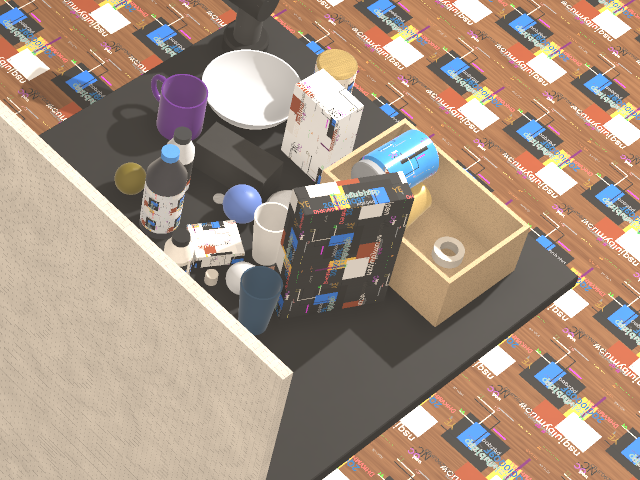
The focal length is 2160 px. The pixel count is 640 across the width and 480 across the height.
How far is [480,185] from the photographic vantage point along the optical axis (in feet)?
12.033

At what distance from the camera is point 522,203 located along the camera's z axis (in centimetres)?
472.6

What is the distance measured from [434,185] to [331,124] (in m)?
0.231

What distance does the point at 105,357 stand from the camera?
10.910ft

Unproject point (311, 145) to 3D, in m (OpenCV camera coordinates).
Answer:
(-0.015, -0.163, 3.727)

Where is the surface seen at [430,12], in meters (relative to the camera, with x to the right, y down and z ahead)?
(0.258, -0.532, 5.054)

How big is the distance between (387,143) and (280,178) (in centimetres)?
22.1

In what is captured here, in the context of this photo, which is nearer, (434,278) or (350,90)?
(434,278)

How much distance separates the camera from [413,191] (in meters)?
3.695

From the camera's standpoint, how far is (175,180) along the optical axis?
3.537 meters

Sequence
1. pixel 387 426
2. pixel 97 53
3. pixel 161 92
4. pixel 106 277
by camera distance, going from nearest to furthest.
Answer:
pixel 106 277, pixel 387 426, pixel 161 92, pixel 97 53

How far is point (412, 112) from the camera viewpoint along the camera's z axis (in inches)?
190.73

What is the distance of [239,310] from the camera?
3.519 metres

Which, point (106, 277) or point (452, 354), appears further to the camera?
point (452, 354)

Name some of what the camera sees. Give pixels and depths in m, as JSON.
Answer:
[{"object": "bottle", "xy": [163, 194], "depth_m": 3.549}, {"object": "cup", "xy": [268, 232], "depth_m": 3.558}]

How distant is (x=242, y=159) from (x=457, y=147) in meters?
1.187

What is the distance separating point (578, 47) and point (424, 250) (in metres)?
1.489

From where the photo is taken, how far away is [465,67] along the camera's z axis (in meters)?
4.959
